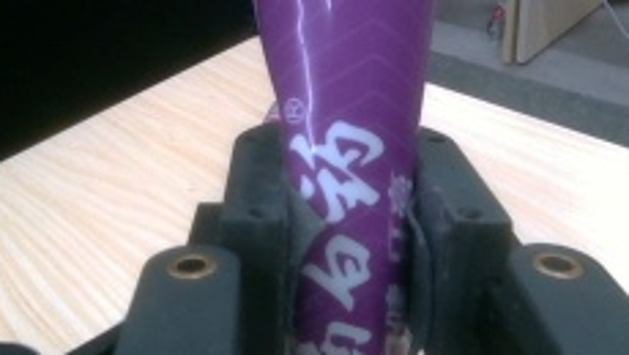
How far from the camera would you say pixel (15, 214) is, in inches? 15.8 inches
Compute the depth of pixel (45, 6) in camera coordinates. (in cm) 46.5 centimeters
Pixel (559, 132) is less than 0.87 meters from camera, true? yes
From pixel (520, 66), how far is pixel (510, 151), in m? 1.381 meters
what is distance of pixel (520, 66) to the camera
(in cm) 167.2 centimeters
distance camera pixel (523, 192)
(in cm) 36.8 centimeters
